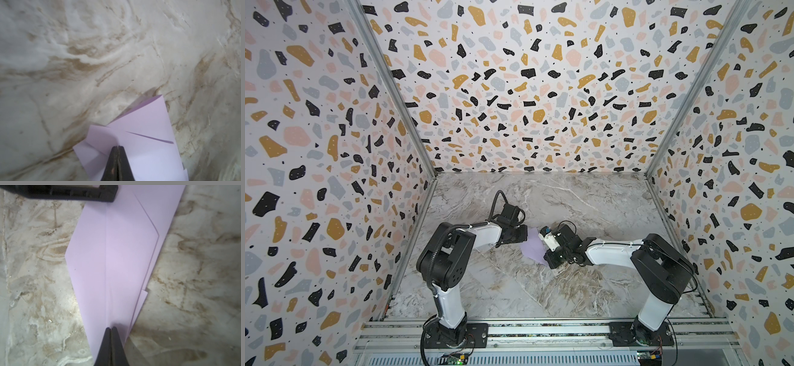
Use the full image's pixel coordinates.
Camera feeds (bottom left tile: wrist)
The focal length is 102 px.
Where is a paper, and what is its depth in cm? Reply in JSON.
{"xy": [117, 255], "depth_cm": 10.3}
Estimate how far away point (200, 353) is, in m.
0.08
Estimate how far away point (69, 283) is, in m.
0.12
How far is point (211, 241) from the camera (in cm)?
8.4
